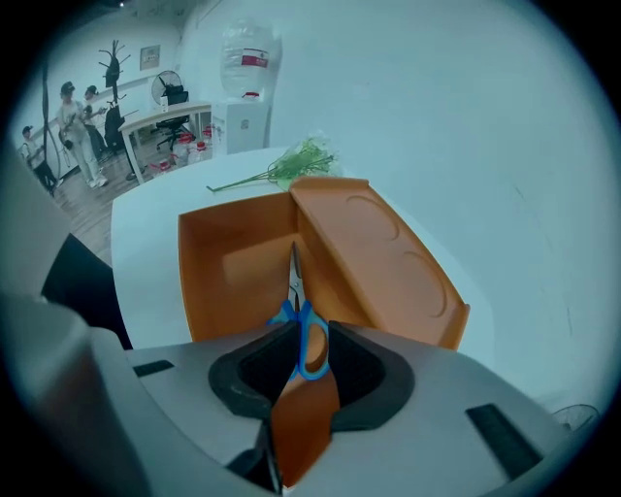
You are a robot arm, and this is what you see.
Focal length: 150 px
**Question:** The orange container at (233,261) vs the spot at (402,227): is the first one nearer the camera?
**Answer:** yes

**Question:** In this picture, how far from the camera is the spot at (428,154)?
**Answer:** 35.9 cm

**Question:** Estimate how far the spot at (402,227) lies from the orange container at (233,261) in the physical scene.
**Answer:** 21.2 cm

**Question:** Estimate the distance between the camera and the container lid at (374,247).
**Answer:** 14.5 cm

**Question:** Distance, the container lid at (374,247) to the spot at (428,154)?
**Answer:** 49.2 cm

